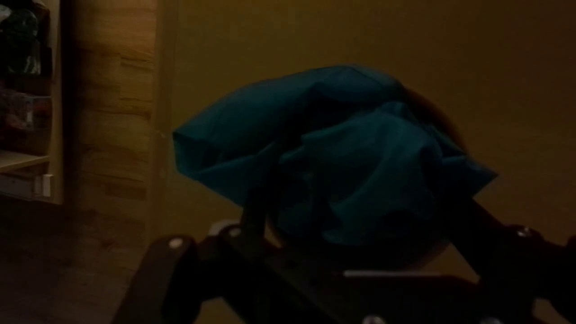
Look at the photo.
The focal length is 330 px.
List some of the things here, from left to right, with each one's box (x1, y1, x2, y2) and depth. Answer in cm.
wooden shelf unit: [0, 0, 63, 204]; 95.1 cm
teal cloth: [173, 66, 495, 246]; 12.9 cm
brown round bowl: [269, 90, 466, 270]; 15.5 cm

